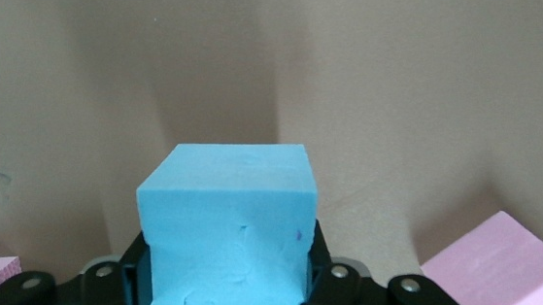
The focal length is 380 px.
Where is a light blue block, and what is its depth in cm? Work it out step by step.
Location: (228, 210)
Edges: (146, 240), (312, 240)
Size in pixels = 312 - 146 = 166 px
Real size ≈ 5.8 cm
Depth = focal length × real size / size in pixels = 380 × 5.8 / 166 = 13.3 cm
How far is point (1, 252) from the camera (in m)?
0.264
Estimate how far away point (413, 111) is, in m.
0.228
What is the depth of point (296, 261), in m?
0.130
